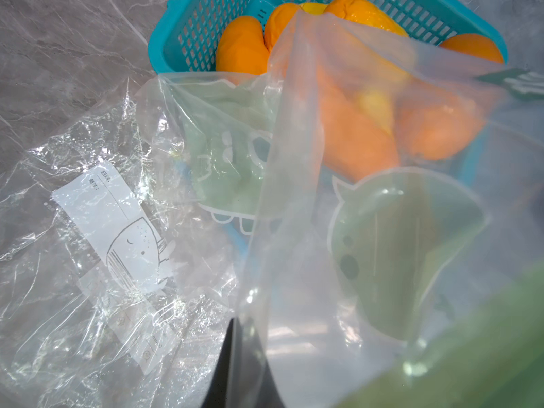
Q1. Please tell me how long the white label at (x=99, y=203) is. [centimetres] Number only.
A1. 16.6

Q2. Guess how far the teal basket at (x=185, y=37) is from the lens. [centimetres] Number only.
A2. 23.8

